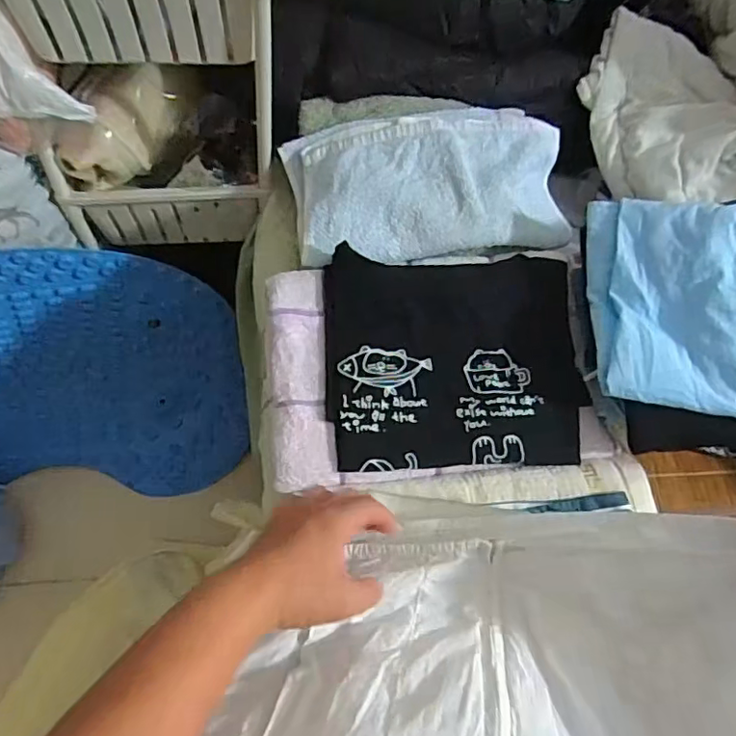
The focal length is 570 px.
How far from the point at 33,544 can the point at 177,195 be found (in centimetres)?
60.6

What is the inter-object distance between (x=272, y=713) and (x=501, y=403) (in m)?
0.323

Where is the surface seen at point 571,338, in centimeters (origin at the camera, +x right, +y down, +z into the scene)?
(21.6, -3.1, 60.2)

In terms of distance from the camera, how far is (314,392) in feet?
1.827

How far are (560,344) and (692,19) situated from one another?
547mm

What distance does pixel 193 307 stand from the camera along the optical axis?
0.864 meters

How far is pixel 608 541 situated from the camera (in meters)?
0.432

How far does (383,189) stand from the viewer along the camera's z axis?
2.034 ft

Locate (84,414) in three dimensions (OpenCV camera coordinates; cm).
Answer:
(-46.7, 7.7, 93.7)

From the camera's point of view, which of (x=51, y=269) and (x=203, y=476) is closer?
(x=51, y=269)

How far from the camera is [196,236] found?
806 millimetres

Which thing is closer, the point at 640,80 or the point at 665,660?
the point at 665,660

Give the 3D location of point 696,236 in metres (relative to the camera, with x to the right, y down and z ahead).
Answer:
(0.308, -0.123, 0.534)

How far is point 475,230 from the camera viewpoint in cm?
61.5

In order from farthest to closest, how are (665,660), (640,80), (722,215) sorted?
(640,80)
(722,215)
(665,660)

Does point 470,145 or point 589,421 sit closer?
point 589,421

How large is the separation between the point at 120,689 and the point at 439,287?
459 mm

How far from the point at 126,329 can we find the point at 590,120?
69.8cm

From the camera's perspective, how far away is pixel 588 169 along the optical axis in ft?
2.472

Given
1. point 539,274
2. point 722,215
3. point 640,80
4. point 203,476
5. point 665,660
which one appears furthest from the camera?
point 203,476

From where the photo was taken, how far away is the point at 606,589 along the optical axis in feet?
1.383

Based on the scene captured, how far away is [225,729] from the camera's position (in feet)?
1.266

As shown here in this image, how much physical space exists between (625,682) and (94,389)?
828 millimetres
